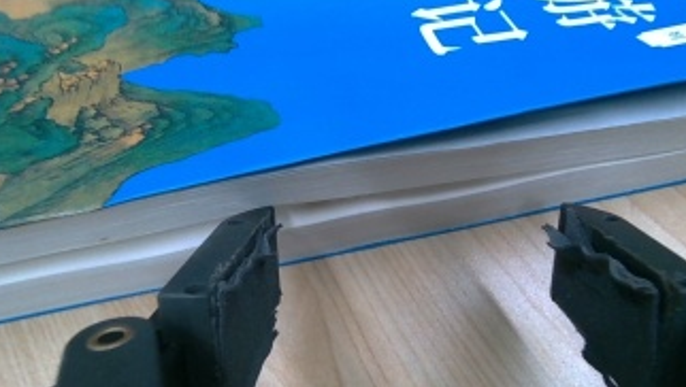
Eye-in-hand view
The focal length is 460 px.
What distance is pixel (303, 37) from the camera at?

113 millimetres

Which sits further from the lens, pixel (218, 173) or pixel (512, 179)?

Pixel (512, 179)

Depth reading at pixel (148, 296)?

104 millimetres

